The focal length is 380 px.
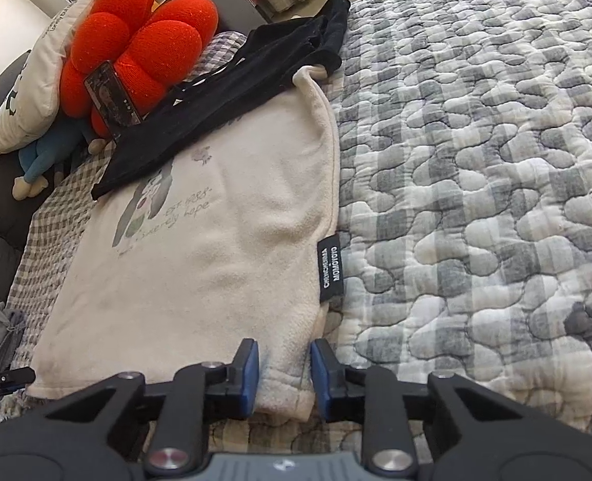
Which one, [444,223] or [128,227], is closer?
[444,223]

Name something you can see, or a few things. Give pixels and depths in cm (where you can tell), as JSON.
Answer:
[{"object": "grey cloth", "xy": [1, 342], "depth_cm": 48.4}, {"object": "cream sweatshirt", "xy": [227, 235], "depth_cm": 25.8}, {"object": "propped photo card", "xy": [111, 96], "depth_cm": 58.9}, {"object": "red flower cushion", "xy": [145, 45], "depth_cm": 58.6}, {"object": "quilted bed", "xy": [509, 147], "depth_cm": 17.0}, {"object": "black garment", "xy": [237, 86]}]

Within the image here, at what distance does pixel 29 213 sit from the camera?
2.596 feet

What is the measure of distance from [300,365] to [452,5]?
1.056 feet

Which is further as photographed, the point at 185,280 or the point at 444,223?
the point at 185,280

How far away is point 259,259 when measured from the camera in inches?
8.80

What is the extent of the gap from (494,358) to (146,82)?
670 millimetres

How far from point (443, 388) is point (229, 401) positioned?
0.053 m

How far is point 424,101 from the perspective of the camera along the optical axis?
227 millimetres

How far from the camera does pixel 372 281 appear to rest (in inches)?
6.98

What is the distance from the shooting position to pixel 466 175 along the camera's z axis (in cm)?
17.8

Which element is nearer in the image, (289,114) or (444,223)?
(444,223)

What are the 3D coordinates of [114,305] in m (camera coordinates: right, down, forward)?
(-0.158, 0.056, 0.302)

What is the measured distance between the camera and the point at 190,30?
0.602m

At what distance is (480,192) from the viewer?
0.549 ft

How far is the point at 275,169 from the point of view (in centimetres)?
26.5

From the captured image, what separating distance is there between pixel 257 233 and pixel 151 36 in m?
0.558

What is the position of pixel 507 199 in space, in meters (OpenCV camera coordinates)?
(0.098, -0.020, 0.157)
